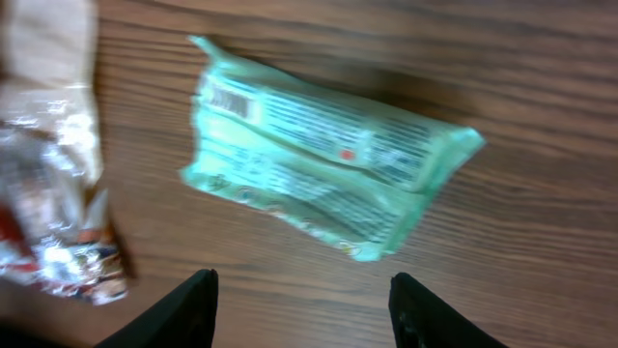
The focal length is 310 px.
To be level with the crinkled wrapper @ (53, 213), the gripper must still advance 105 millimetres.
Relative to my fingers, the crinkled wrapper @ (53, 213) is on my left.
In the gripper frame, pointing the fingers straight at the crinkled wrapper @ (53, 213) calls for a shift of 171 millimetres left and 40 millimetres down.
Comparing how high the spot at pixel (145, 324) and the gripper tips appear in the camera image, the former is lower.
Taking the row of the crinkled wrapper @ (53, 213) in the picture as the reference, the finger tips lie below it.
